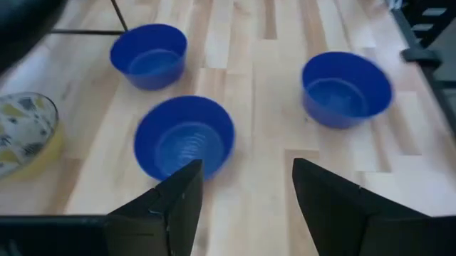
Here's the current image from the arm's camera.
**Please indicate whether the mini bowl located at (186, 128) is to the right or left of the gripper jaws in the image.**
left

**what sideways direction should the yellow patterned bowl located at (30, 125) move in to be centred in the image horizontally?**
right

**If the gripper moves 0.5 m forward, will its fingertips overshoot the mini bowl located at (186, 128)?**
Yep.

